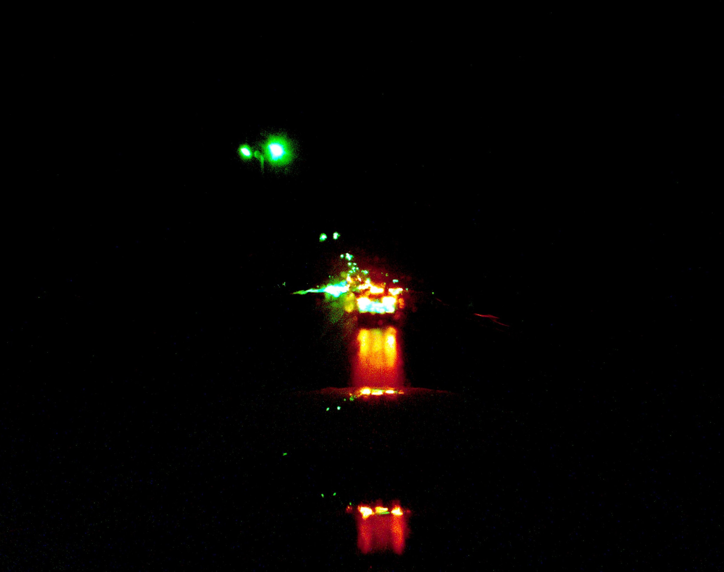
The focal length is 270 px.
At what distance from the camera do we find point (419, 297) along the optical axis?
30.9 meters

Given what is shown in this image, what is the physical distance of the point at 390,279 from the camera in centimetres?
7408

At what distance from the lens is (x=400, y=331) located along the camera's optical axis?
9058 mm

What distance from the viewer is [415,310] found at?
16224mm

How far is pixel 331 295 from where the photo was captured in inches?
1599

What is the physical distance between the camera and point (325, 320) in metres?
12.4

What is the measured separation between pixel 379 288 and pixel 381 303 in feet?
2.31

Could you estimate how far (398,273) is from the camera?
2909 inches

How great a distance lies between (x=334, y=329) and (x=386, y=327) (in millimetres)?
2671

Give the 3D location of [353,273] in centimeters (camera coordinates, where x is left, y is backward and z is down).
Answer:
(396, -7738, -295)

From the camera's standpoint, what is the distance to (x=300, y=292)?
26.2m

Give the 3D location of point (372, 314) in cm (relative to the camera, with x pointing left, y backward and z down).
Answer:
(-24, -1158, 125)

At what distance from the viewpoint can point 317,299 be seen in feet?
100

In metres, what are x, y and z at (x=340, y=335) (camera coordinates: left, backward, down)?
(0.81, -8.47, 1.57)
